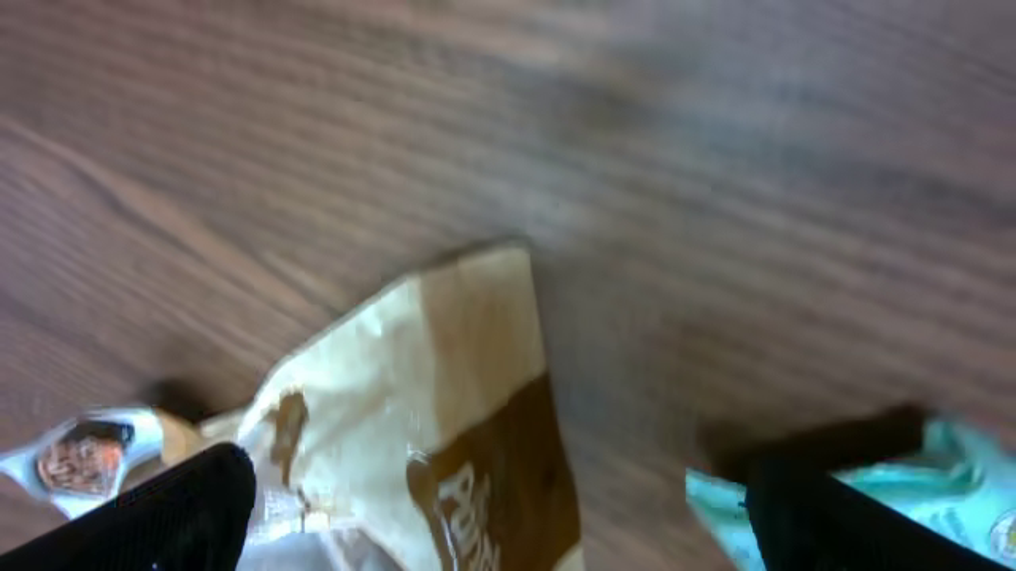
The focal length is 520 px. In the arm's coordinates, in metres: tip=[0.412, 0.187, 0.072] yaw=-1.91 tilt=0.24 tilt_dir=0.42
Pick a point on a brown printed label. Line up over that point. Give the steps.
Brown printed label: at (492, 486)
Going straight down, the gripper lands at: (543, 335)
Error right in the image ≈ -0.010 m
Error up in the image ≈ -0.034 m
Image right, in the arm's axes = (cos(yaw), sin(yaw)) = (cos(-1.91), sin(-1.91)) = (-0.333, -0.943)
Image up, in the arm's axes = (-sin(yaw), cos(yaw)) = (0.943, -0.333)
Move = error right × image right + error up × image up = -0.010 × (-0.333, -0.943) + (-0.034) × (0.943, -0.333) = (-0.029, 0.021) m
Goal = tip + move = (0.412, 0.187) + (-0.029, 0.021) = (0.383, 0.208) m
Length of the move = √((-0.029)² + 0.021²) = 0.036 m
Lined up to begin with (within 0.02 m)? 0.036 ≥ 0.02, so no
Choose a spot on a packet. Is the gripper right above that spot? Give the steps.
Packet: at (950, 486)
Going straight down, the gripper lands at: (543, 335)
Error right in the image ≈ 0.108 m
Error up in the image ≈ -0.026 m
Image right, in the arm's axes = (cos(yaw), sin(yaw)) = (cos(-1.91), sin(-1.91)) = (-0.333, -0.943)
Image up, in the arm's axes = (-sin(yaw), cos(yaw)) = (0.943, -0.333)
Move = error right × image right + error up × image up = 0.108 × (-0.333, -0.943) + (-0.026) × (0.943, -0.333) = (-0.060, -0.093) m
Goal = tip + move = (0.412, 0.187) + (-0.060, -0.093) = (0.352, 0.094) m
Length of the move = √((-0.060)² + (-0.093)²) = 0.111 m
Lined up (within 0.02 m)? 0.111 ≥ 0.02, so no
